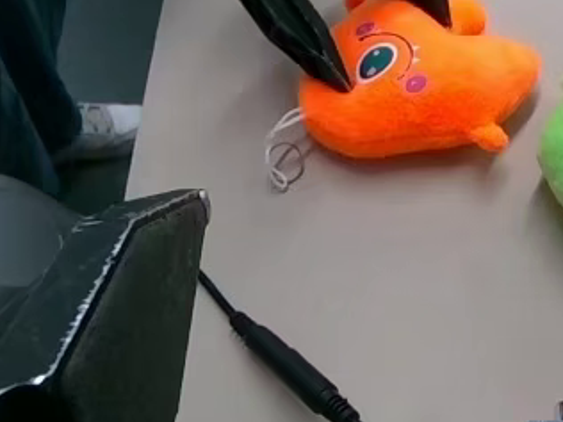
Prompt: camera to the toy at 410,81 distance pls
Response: The z-distance from the camera to the toy at 410,81 is 275mm.

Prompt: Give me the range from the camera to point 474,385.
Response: Measured from the camera, point 474,385 is 238mm away.

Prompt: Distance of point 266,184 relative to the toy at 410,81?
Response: The vector from the toy at 410,81 to point 266,184 has a length of 75mm.

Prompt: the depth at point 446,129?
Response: Point 446,129 sits 278mm from the camera.

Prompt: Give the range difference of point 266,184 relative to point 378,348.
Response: Point 266,184 sits deeper in the scene than point 378,348, by 49mm.

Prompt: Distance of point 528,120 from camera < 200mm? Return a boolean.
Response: False

